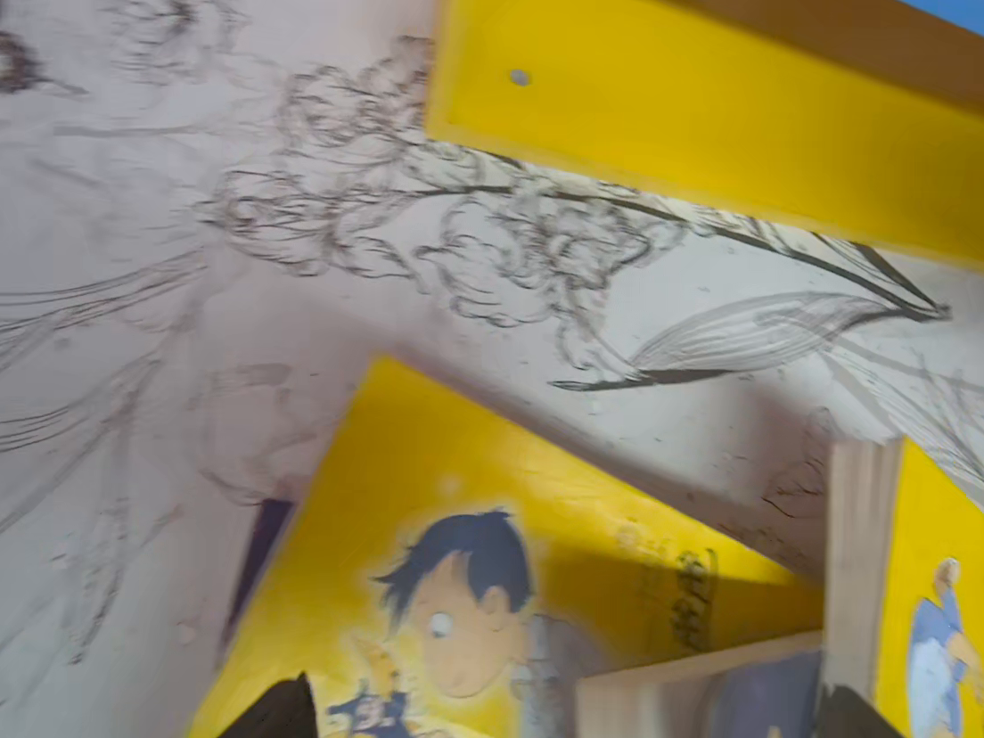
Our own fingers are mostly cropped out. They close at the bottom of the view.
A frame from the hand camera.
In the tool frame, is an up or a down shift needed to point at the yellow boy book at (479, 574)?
Down
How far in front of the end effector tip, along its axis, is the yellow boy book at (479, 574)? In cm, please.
8.5 centimetres
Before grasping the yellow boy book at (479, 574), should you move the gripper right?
No
